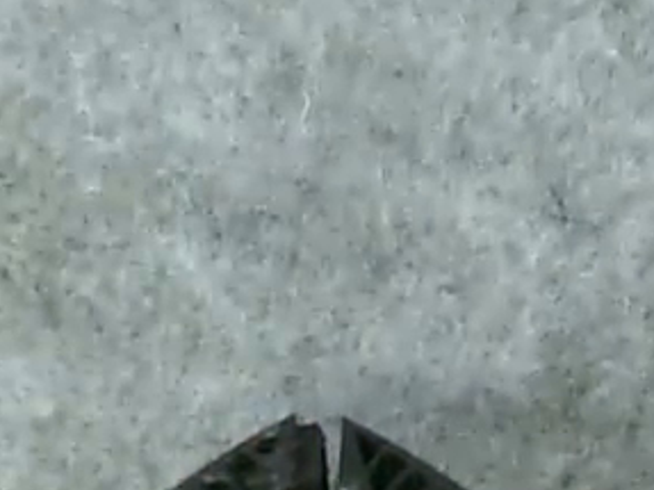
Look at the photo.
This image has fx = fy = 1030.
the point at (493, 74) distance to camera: 0.138 m
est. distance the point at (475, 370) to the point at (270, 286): 0.029 m
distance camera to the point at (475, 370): 0.136 m
